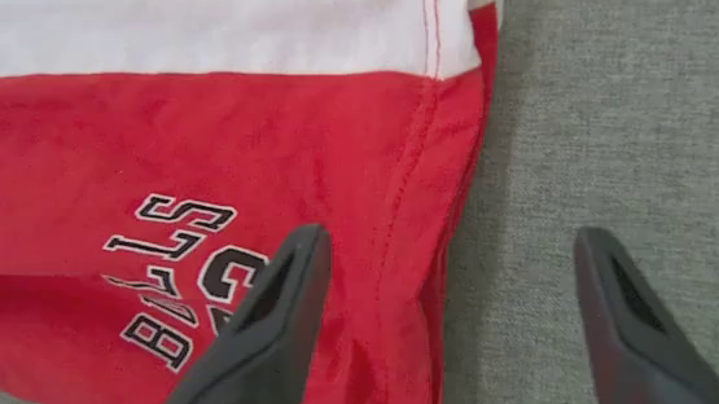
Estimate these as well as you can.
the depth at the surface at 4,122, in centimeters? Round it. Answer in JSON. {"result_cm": 23}
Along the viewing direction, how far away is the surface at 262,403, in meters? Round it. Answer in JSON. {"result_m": 0.08}
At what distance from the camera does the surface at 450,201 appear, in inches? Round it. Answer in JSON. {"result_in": 6}
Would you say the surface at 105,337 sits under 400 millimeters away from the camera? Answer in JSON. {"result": true}
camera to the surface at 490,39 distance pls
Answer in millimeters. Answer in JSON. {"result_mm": 158}
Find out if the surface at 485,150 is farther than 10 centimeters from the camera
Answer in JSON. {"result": true}
